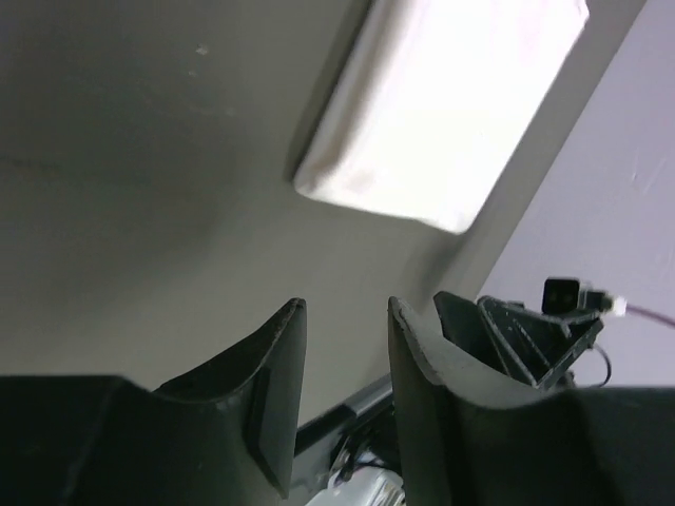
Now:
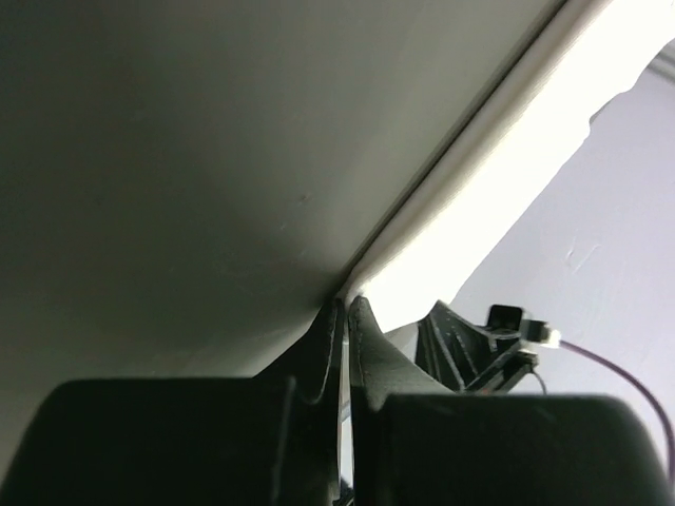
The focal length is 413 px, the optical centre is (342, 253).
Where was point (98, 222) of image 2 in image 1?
[33, 44]
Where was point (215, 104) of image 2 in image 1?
out of view
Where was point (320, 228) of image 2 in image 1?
[242, 97]
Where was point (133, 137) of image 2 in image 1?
out of view
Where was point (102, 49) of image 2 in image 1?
out of view
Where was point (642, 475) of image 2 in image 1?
on the gripper
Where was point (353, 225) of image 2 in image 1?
[284, 104]
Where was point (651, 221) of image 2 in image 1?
out of view
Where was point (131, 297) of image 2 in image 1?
[81, 116]
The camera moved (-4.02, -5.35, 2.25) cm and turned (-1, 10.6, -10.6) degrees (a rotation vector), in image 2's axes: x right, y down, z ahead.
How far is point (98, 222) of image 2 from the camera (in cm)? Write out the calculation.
Same point in image 1: (33, 44)
Lens distortion: small
With the camera's turn undone = (33, 44) rotated by (1, -10.6, 10.6) degrees = (-54, -73)
Parallax in y = -73 − 222 = -295 px
Pixels from centre = -73 − 253 = -326 px
Depth = (focal length × move down − pixels from centre × move ahead) / parallax = (413 × (-5.35) − (-326) × 2.25) / (-295) = (-2209.55 − (-733.5)) / (-295) = -1476.05 / (-295) = 5.0 cm
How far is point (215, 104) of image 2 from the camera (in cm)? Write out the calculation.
Same point in image 1: out of view, so can't triangulate
Depth by eye ≈ 5.0 cm
